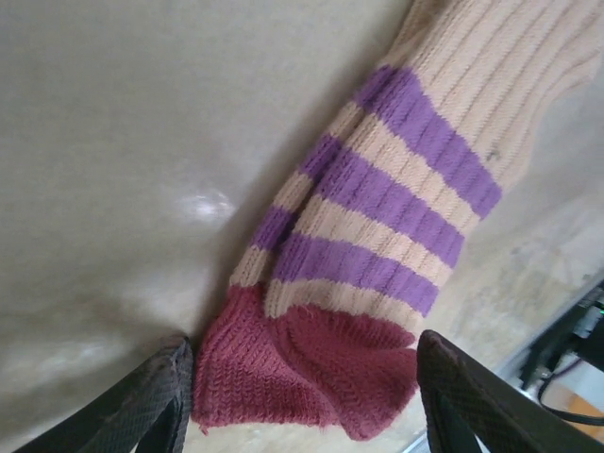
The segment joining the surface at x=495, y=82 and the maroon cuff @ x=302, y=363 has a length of 4.0 inches.
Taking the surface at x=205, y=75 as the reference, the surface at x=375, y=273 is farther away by 1.7 inches.
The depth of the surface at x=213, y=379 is 3.7 inches.
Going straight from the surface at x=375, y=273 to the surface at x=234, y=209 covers 2.0 inches.
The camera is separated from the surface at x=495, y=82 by 4.4 inches.
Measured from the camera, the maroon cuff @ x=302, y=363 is 3.8 inches away.
